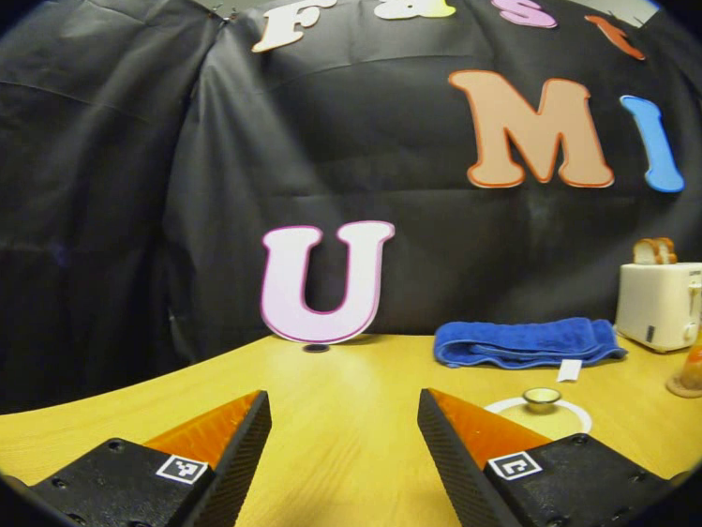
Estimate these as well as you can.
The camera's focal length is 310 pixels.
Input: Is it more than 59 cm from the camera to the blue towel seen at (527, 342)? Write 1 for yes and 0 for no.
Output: 0
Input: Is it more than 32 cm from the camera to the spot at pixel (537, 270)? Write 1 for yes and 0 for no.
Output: 1
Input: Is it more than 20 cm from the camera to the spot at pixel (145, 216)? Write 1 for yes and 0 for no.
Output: 1
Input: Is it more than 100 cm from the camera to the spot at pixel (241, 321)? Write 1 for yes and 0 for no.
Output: 0
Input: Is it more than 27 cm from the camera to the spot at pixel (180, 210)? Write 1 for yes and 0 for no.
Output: 1
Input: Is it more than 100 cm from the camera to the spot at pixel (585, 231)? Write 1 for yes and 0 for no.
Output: 0
